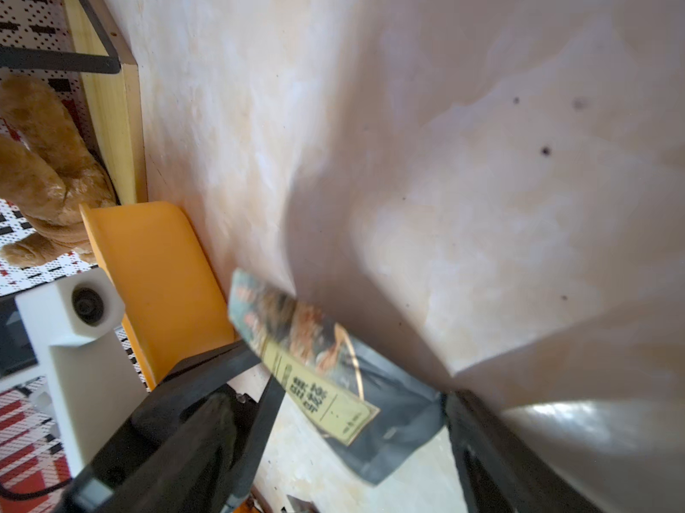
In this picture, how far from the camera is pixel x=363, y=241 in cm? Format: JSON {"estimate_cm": 11}
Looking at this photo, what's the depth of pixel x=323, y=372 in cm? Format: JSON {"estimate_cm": 11}
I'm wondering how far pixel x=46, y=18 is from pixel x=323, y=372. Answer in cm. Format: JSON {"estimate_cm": 53}
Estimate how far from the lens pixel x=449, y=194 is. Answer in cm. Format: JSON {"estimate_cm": 8}
